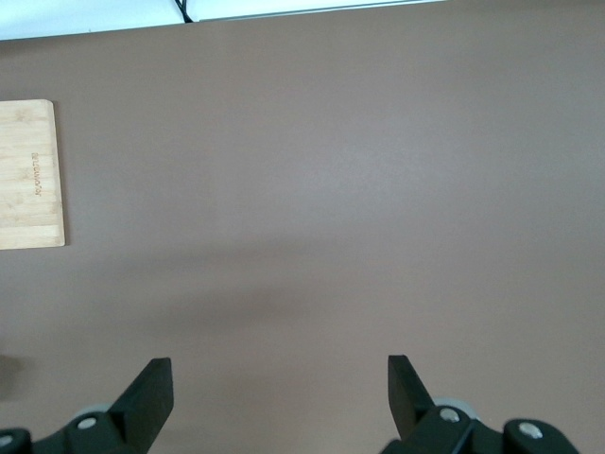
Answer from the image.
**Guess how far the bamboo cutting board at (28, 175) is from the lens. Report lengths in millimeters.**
Roughly 596 millimeters.

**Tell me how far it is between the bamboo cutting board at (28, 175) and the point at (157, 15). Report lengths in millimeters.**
Roughly 335 millimeters.

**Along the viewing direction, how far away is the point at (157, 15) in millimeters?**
Roughly 584 millimeters.

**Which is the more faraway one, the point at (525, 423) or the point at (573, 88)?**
The point at (573, 88).

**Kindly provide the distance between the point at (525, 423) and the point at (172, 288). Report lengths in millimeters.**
Roughly 593 millimeters.

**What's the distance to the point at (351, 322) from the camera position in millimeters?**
Roughly 615 millimeters.

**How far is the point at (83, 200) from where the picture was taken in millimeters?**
Roughly 610 millimeters.

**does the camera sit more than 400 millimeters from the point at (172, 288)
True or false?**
True.

